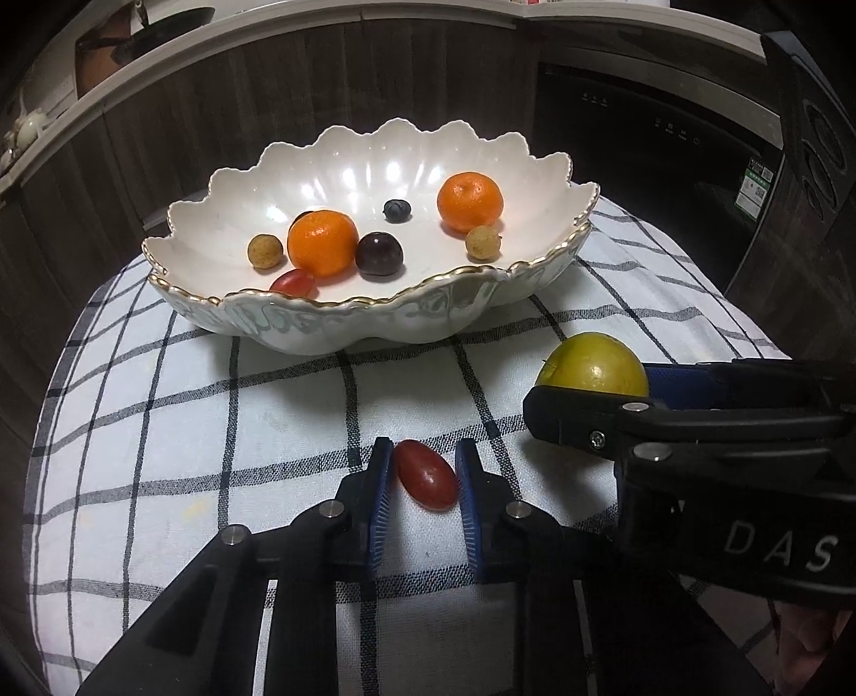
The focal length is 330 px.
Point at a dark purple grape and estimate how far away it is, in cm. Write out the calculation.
Location: (379, 250)
Endpoints: (355, 253), (403, 253)
Span in the image = 403 - 355 = 48 px
Actual span: about 2.7 cm
Depth = focal length * actual span / span in the image = 330 * 2.7 / 48 = 18.6 cm
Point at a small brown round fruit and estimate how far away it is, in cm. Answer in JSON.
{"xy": [262, 250], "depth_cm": 18.8}
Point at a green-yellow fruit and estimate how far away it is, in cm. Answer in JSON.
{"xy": [589, 361], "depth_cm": 10.2}
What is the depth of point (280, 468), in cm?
12.4
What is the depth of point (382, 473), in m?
0.098
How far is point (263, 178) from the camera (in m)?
0.230
